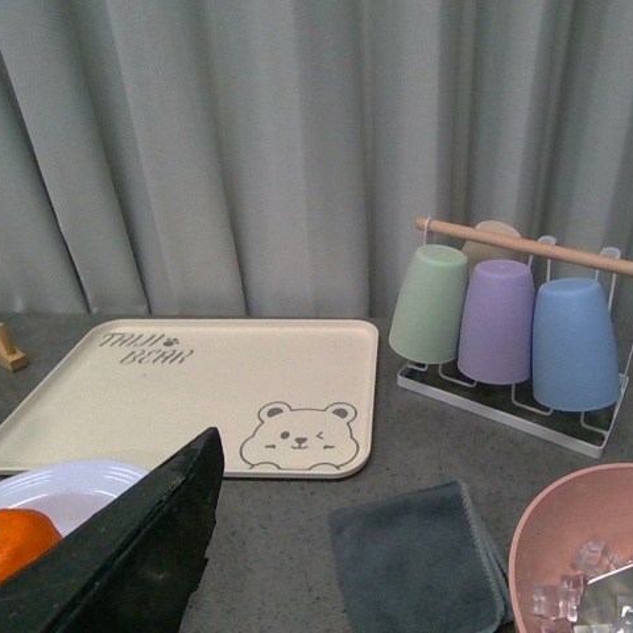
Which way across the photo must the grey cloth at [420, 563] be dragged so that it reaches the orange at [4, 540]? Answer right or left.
Left.
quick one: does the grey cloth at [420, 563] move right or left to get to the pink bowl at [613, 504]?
Right.
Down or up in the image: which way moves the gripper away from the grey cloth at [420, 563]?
Up.
